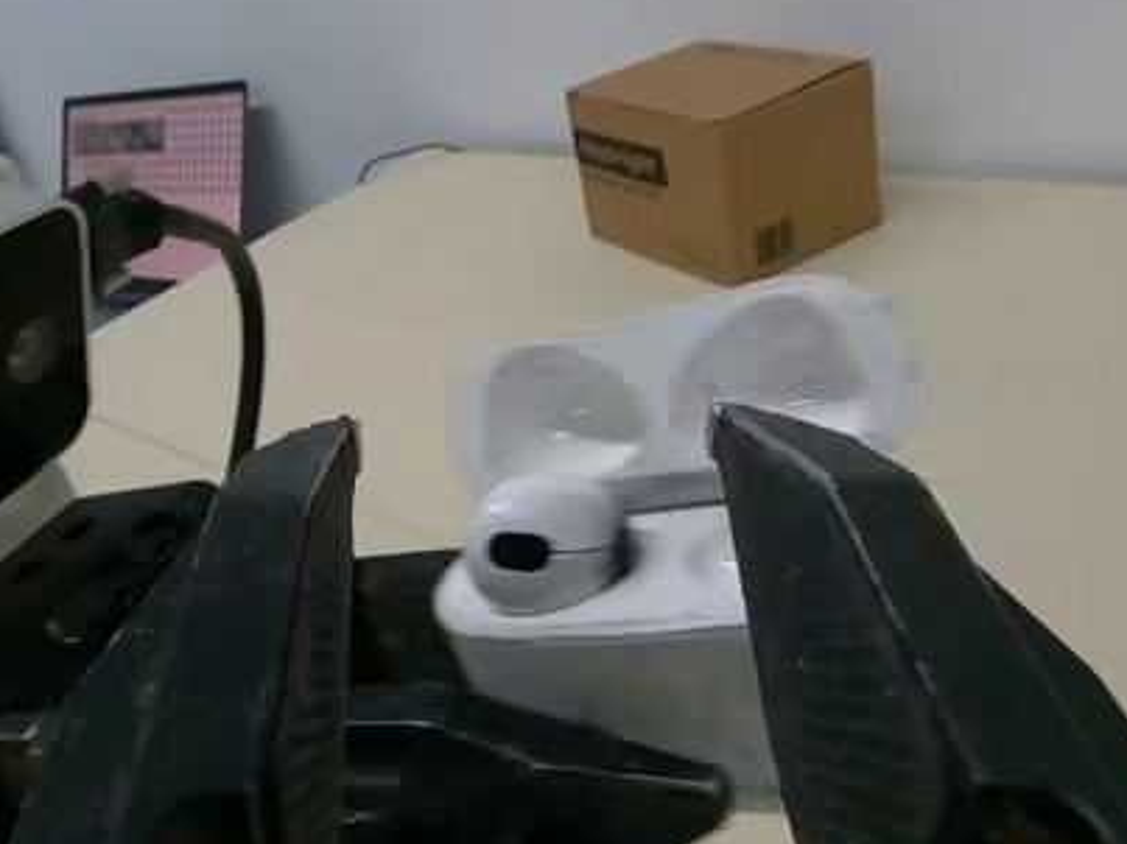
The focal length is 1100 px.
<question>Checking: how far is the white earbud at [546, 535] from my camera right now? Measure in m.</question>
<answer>Approx. 0.118 meters</answer>
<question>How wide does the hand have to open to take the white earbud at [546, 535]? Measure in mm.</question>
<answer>Approx. 17 millimeters</answer>
